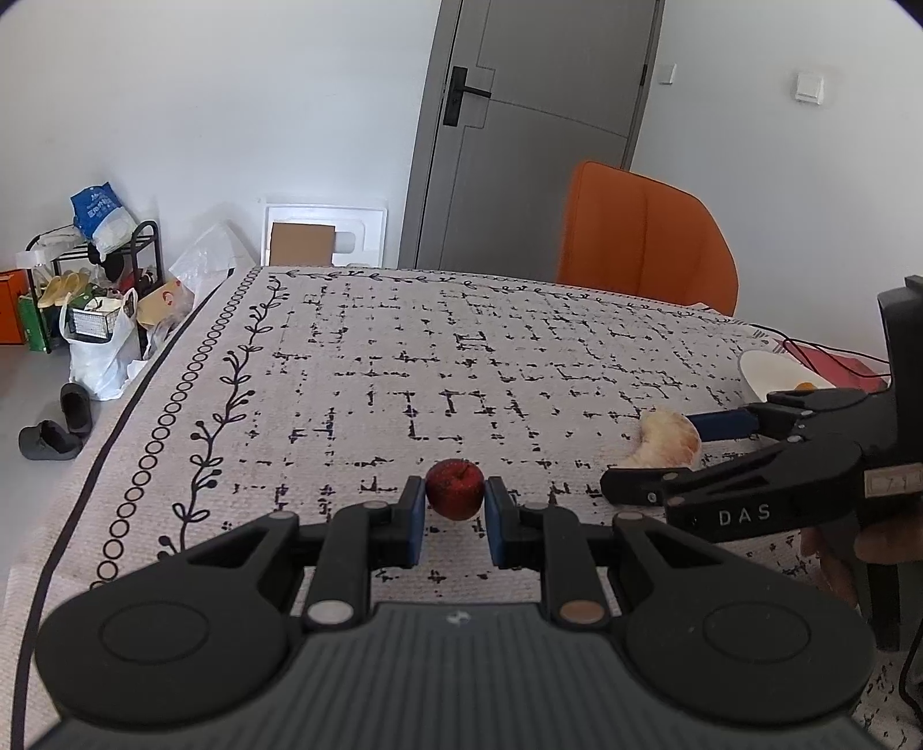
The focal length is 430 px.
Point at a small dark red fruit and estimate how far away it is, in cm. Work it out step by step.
Position in the image: (455, 487)
Edge pixels: (454, 458), (454, 521)
Size in pixels = 521 - 458 = 63 px
Actual size ≈ 2.2 cm
Depth = focal length · actual size / size in pixels = 430 · 2.2 / 63 = 15.0 cm
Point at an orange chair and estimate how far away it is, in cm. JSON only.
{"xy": [646, 242], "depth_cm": 77.3}
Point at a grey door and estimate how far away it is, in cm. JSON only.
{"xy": [531, 132], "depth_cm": 141.6}
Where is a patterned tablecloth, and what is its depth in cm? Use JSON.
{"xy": [404, 357], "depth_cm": 28.9}
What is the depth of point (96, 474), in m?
0.155
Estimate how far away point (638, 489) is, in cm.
18.8
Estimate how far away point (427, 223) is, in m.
1.558
